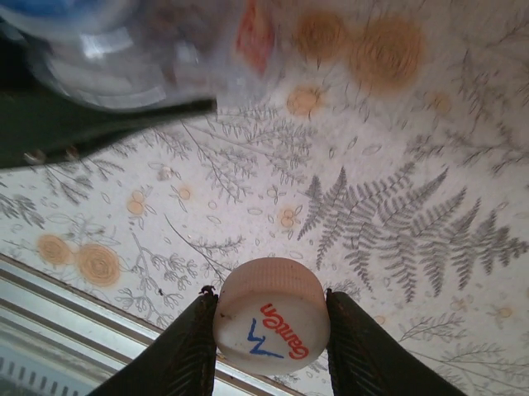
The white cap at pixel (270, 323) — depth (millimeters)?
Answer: Around 86 mm.
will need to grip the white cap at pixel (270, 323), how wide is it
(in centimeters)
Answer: Around 3.0 cm.
